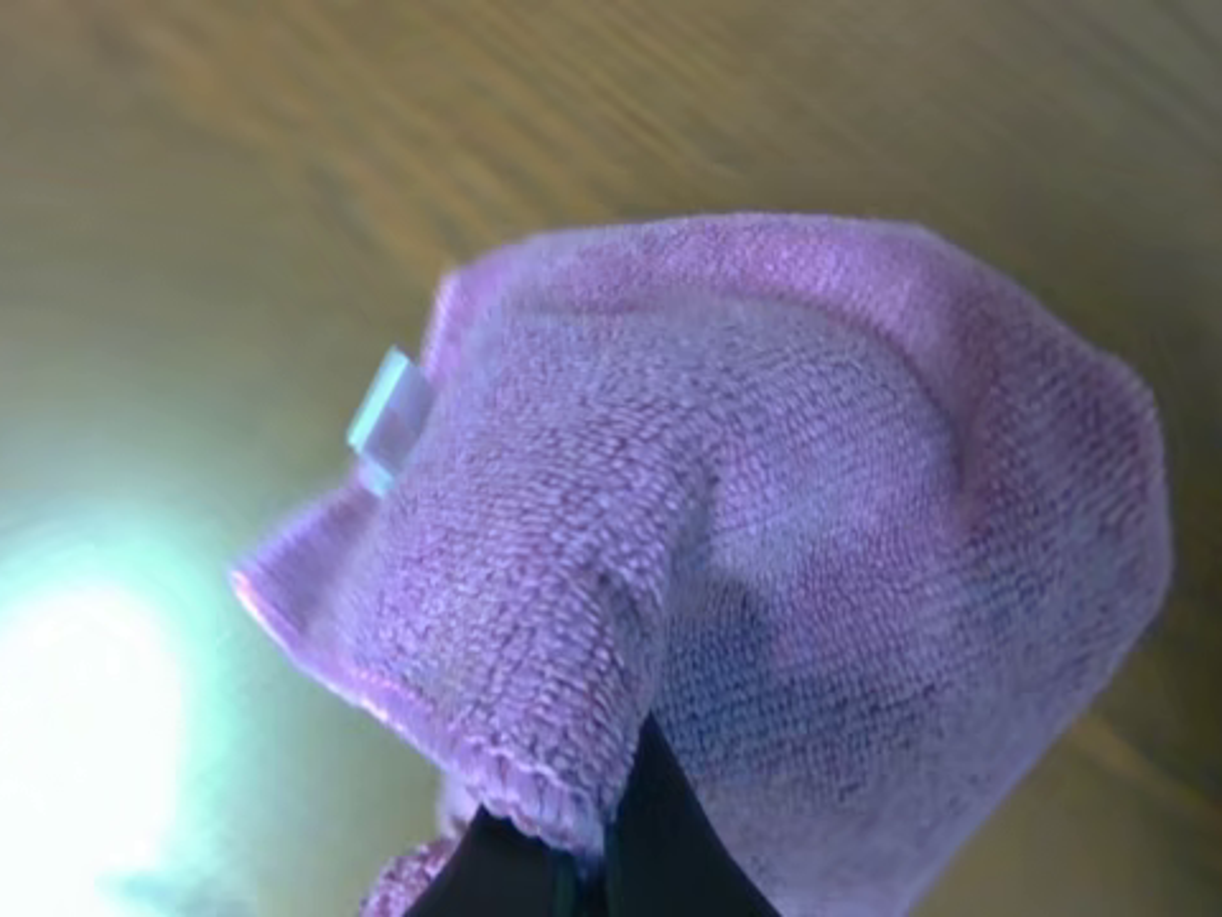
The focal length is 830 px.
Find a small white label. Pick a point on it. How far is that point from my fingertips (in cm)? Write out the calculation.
Where the fingertips would meet: pixel (574, 758), depth ≈ 9.5 cm
Small white label: pixel (383, 421), depth ≈ 24.3 cm
Forward = object depth - fingertip depth = 24.3 - 9.5 = 14.8 cm
Right of the fingertips ≈ -5.6 cm
Down from the fingertips ≈ -4.5 cm
Straight-line distance = √(forward² + right² + down²) = √(14.8² + (-5.6)² + (-4.5)²) = 16.5 cm
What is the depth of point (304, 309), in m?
0.253
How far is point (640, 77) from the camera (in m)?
0.266
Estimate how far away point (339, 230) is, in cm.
25.6
